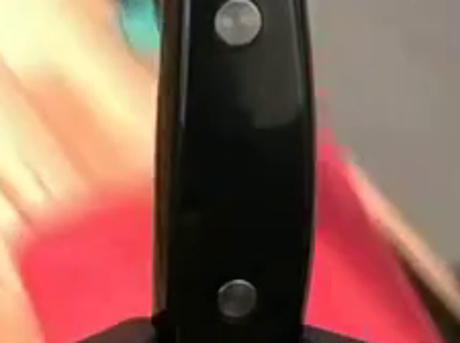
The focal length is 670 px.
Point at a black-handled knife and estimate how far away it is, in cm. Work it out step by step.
Pixel: (230, 156)
Opposite edges: (155, 212), (314, 218)
Span in the image = sqrt((314 - 155)^2 + (218 - 212)^2) = 159 px
Physical span: about 2.2 cm
Distance from the camera = focal length * physical span / span in the image = 670 * 2.2 / 159 = 9.3 cm
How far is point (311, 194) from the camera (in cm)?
9.2
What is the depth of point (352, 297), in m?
0.39
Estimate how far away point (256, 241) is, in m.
0.09
